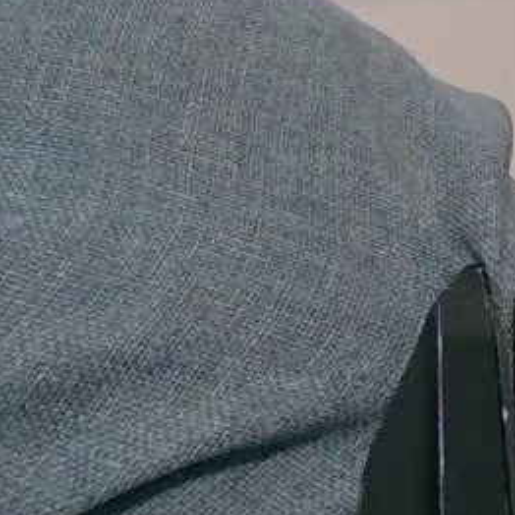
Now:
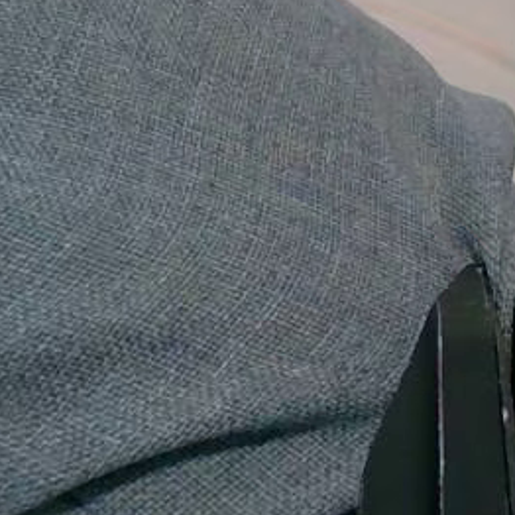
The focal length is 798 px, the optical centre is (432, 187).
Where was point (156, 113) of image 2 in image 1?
moved
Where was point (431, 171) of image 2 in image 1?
moved
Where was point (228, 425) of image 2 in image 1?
moved
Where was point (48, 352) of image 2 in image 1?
moved
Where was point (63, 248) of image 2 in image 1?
moved
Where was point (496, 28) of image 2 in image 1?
hidden
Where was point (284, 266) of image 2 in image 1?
moved
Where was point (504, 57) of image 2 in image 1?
hidden
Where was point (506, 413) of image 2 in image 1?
on the gripper
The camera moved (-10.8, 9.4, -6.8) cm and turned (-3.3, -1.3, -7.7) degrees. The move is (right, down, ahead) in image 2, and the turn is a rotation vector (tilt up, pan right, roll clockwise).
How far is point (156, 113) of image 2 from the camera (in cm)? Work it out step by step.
Match in image 1: it moved, so can't triangulate
Depth by eye ≈ 10.9 cm
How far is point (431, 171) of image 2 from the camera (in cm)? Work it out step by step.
Match in image 1: it moved, so can't triangulate
Depth by eye ≈ 12.3 cm
